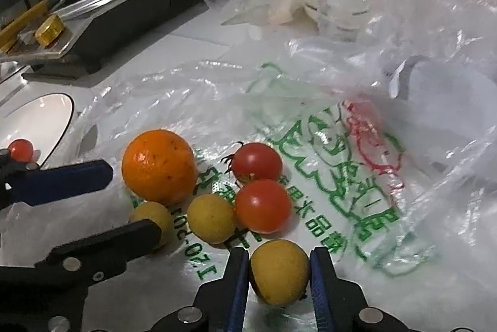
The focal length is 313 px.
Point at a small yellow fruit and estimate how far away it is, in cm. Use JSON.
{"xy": [279, 272], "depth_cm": 10.8}
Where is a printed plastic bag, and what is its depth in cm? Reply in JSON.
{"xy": [384, 167], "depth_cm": 15.8}
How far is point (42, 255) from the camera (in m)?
0.155
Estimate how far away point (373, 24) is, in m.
0.166
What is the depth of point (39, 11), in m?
0.343
